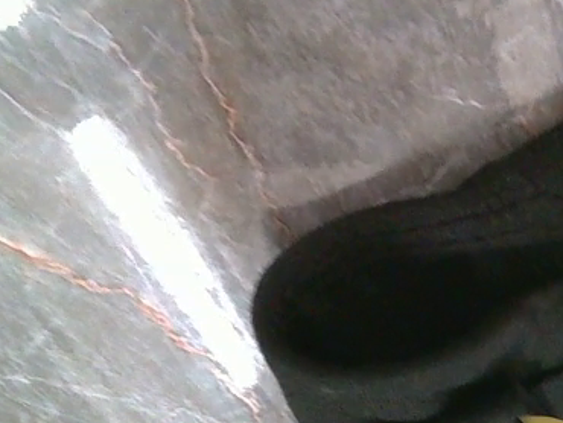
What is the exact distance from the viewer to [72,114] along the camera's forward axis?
4.14 inches

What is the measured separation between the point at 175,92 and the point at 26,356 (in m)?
0.070

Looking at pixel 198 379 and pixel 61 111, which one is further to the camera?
pixel 198 379

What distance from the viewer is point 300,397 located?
12.4cm

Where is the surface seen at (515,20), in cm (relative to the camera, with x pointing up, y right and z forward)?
(3.1, 3.7, 9.3)

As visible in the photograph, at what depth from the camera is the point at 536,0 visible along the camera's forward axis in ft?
0.299

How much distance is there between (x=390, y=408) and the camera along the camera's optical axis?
0.400 ft

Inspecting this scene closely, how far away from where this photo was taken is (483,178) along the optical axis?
0.346 ft

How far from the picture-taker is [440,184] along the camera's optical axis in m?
0.108

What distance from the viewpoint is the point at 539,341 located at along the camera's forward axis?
11.4 cm

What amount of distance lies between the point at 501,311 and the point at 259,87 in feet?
0.206

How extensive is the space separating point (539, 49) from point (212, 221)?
0.214 feet

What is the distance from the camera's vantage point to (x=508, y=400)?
118mm

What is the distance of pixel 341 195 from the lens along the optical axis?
0.110 metres

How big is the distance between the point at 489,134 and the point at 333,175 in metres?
0.029

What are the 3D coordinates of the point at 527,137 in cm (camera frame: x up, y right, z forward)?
(1.3, 4.4, 10.3)

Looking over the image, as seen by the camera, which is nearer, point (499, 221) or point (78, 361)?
point (499, 221)

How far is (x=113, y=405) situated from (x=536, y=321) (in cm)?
9.5

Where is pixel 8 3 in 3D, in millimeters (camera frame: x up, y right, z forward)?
(31, -41, 97)

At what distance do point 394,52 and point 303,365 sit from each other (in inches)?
2.45
